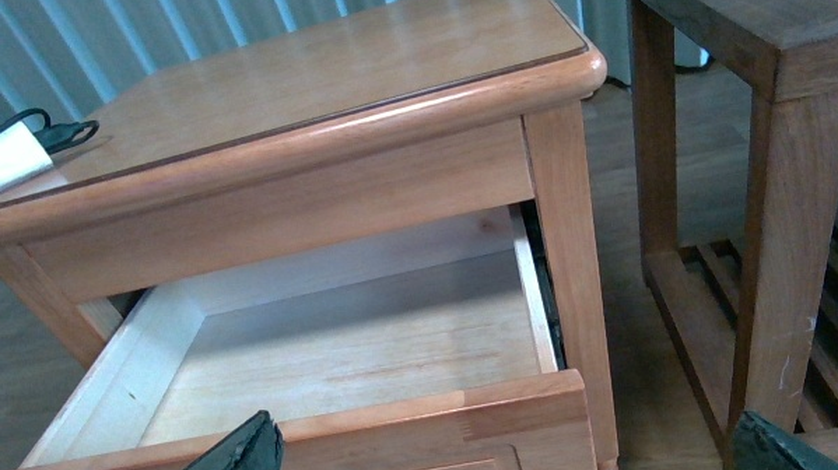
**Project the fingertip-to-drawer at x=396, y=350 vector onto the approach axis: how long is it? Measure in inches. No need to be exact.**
12 inches

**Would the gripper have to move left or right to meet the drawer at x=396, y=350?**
left

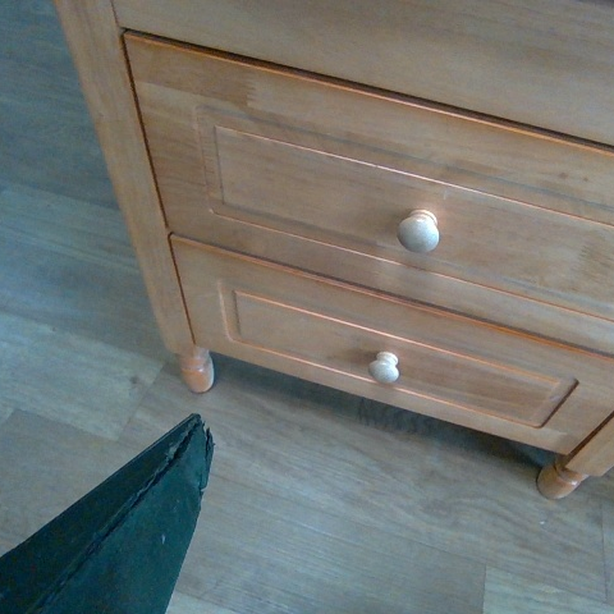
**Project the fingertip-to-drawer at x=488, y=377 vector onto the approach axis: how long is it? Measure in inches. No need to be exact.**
10 inches

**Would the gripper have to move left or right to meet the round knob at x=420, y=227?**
right

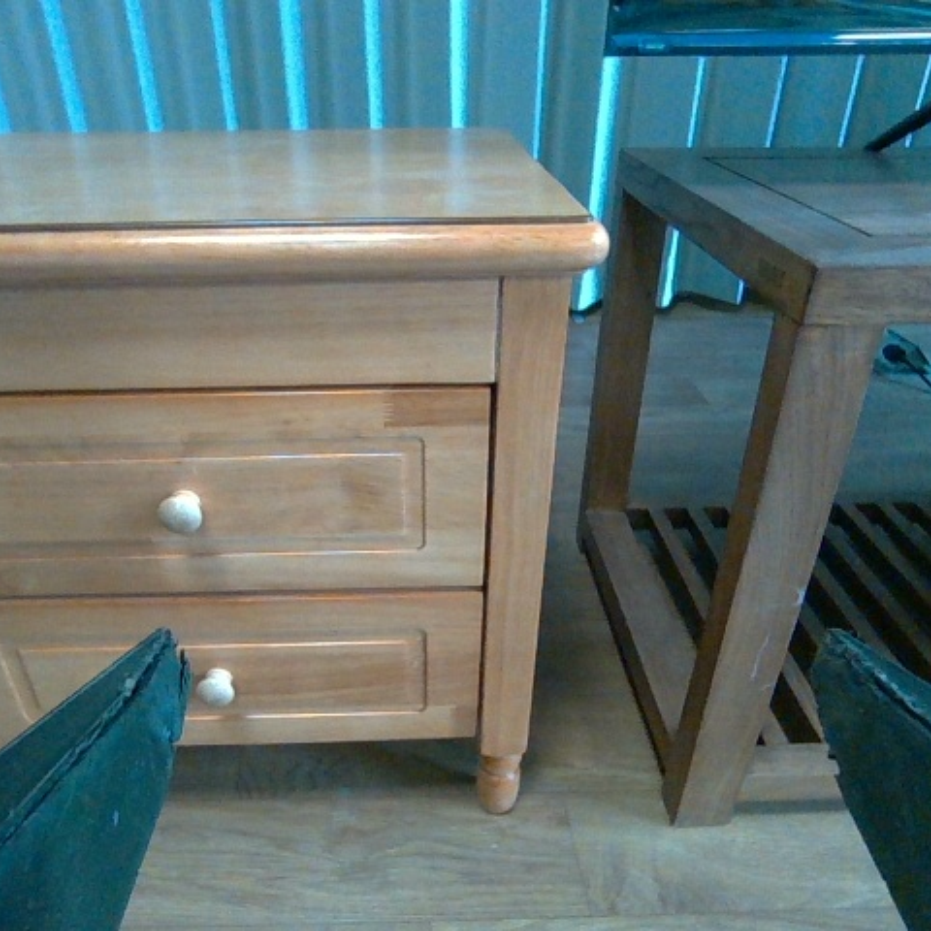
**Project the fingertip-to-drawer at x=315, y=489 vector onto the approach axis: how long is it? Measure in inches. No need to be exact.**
13 inches

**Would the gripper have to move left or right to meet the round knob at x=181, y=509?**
left

